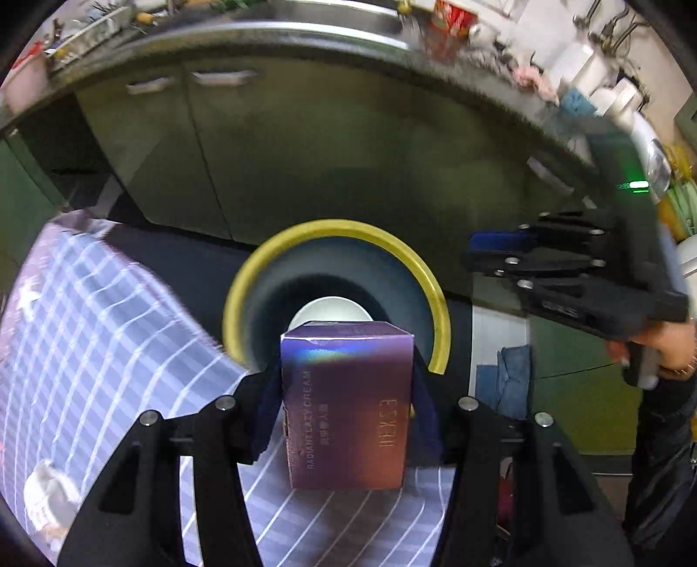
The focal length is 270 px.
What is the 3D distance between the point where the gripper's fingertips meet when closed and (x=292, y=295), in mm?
214

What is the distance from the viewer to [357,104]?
343 mm

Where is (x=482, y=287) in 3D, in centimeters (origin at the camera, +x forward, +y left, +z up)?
(86.9, -48.8, -0.2)

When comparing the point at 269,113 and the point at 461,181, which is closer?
the point at 269,113

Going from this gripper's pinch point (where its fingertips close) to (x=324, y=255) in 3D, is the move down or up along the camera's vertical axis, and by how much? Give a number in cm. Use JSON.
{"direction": "up", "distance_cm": 7.0}

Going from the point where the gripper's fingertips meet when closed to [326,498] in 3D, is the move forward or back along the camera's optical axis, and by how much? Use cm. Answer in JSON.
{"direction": "forward", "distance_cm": 2.1}

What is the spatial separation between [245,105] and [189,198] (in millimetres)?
411

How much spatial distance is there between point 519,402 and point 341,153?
118.0cm

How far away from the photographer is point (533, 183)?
1.279ft

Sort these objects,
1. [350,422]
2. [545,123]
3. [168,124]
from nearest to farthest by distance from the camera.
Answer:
1. [350,422]
2. [545,123]
3. [168,124]

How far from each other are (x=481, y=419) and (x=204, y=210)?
0.832 metres

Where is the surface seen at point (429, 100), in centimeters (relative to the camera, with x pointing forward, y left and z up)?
(31.0, -12.3, 27.2)

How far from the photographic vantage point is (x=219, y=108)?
0.366m

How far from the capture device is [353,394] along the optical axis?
0.101m

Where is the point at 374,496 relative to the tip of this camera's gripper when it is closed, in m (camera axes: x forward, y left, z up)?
(0.029, -0.023, -0.127)

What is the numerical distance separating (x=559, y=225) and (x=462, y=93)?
270 millimetres

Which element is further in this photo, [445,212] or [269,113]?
[445,212]

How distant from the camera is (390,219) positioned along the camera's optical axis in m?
0.609

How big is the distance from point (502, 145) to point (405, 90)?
0.604 feet

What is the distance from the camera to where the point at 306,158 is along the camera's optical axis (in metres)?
0.473

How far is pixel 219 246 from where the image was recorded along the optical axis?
0.921 metres

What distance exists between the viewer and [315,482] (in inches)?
3.61

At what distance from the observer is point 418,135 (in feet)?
1.236

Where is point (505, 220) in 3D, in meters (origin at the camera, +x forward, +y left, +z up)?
(0.511, -0.357, 0.147)

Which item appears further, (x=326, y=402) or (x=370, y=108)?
(x=370, y=108)

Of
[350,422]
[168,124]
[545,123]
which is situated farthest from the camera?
[168,124]

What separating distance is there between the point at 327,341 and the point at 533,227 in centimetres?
16.5
